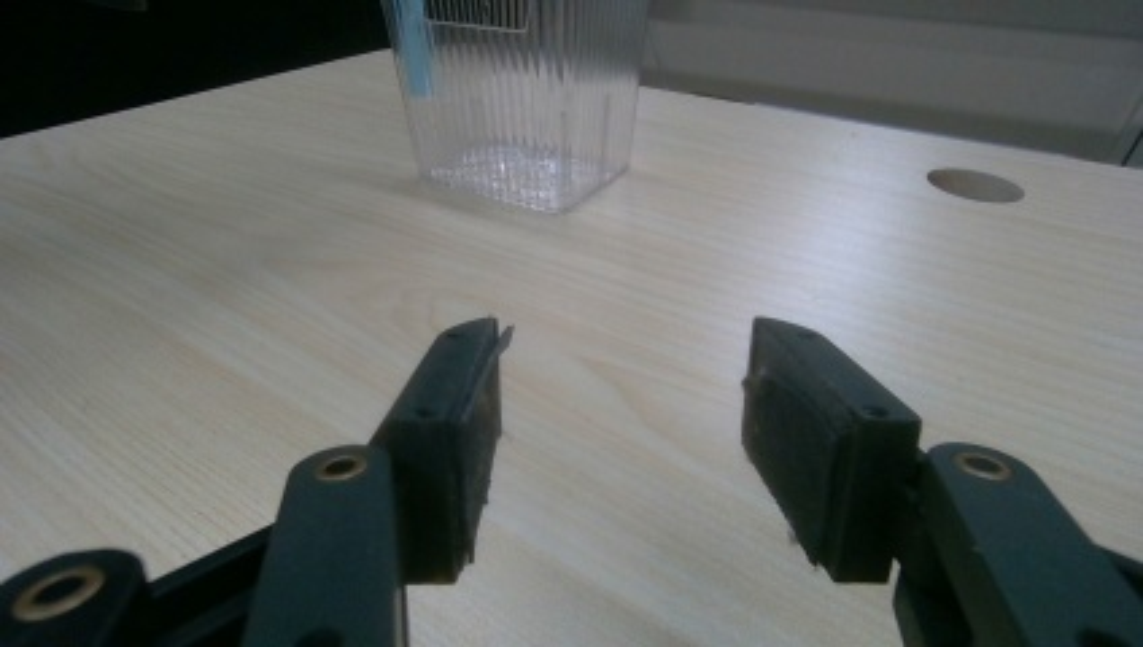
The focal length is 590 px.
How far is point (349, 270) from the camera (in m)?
0.257
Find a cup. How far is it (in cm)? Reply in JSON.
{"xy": [532, 93], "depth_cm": 26.6}
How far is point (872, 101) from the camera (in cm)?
155.6
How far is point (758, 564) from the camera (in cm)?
14.6
